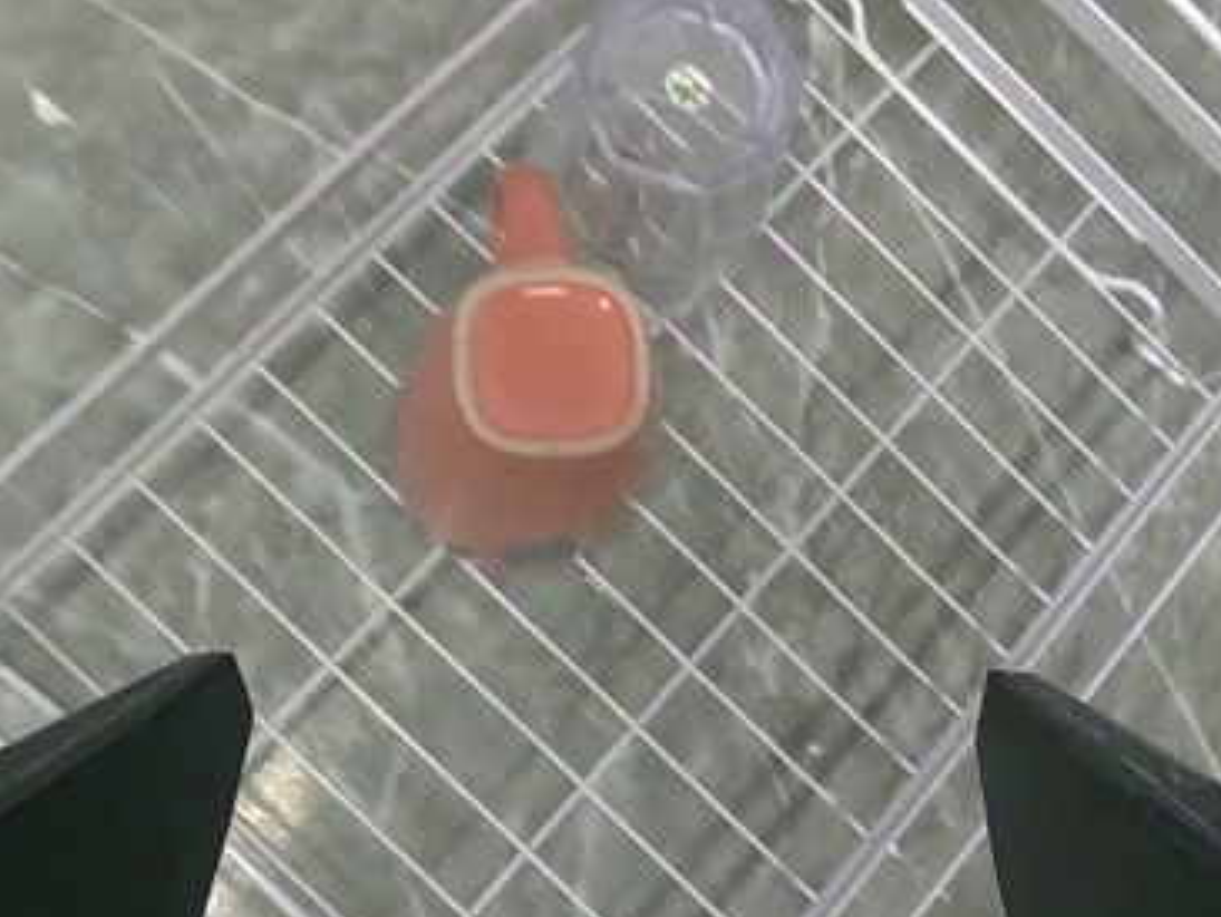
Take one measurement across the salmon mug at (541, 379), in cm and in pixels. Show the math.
Real size ≈ 6.1 cm
Endpoints: (432, 330), (655, 431)
Size in pixels = √((655 - 432)² + (431 - 330)²) = 245 px
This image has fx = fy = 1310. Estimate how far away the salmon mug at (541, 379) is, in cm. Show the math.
Depth = focal length · real size / size in pixels = 1310 · 6.1 / 245 = 32.6 cm
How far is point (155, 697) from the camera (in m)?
0.126
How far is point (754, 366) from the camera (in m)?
0.498
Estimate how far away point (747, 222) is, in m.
0.400
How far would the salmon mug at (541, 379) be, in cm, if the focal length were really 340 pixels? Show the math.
Depth = focal length · real size / size in pixels = 340 · 6.1 / 245 = 8.5 cm
